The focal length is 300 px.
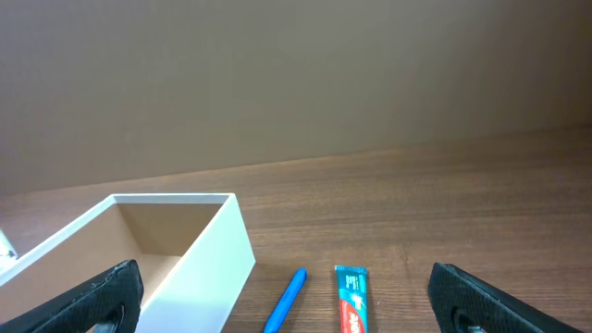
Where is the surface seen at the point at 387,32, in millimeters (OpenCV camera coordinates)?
(159, -225, 506)

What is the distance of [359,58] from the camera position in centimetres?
53.1

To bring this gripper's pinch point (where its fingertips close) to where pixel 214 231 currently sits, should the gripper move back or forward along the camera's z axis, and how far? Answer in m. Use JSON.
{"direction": "forward", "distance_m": 0.193}

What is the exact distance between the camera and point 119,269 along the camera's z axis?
0.273 feet

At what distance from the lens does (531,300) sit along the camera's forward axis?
269mm

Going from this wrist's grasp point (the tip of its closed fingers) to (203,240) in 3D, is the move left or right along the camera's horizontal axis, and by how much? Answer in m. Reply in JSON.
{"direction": "left", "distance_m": 0.080}

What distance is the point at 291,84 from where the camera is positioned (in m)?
0.563

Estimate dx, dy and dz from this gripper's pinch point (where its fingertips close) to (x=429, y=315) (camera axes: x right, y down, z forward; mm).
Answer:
(125, 103, 177)

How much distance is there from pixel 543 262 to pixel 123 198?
48.1 centimetres

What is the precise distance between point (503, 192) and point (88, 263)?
21.46 inches

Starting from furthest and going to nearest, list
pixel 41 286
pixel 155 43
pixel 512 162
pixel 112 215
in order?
pixel 155 43
pixel 512 162
pixel 112 215
pixel 41 286

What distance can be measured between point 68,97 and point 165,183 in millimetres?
265

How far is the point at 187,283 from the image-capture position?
0.245 m

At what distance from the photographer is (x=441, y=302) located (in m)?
0.089

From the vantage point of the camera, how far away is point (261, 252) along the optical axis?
39.3cm

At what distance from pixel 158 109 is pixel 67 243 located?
0.349 m

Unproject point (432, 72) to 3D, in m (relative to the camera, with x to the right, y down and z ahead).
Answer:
(0.247, -0.165, 0.531)

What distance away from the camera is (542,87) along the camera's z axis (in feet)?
1.723

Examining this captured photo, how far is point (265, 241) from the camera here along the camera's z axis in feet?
1.341

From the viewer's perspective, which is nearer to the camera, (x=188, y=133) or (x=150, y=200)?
(x=150, y=200)

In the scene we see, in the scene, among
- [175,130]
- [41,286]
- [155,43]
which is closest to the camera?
[41,286]

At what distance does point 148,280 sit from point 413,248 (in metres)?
0.330

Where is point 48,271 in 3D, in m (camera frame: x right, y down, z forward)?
(-0.255, 0.111, 0.310)

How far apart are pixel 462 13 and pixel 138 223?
587 millimetres

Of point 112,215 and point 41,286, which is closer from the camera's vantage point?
point 41,286

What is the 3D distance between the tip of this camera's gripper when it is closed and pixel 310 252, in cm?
29.1

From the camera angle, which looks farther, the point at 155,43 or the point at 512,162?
the point at 155,43
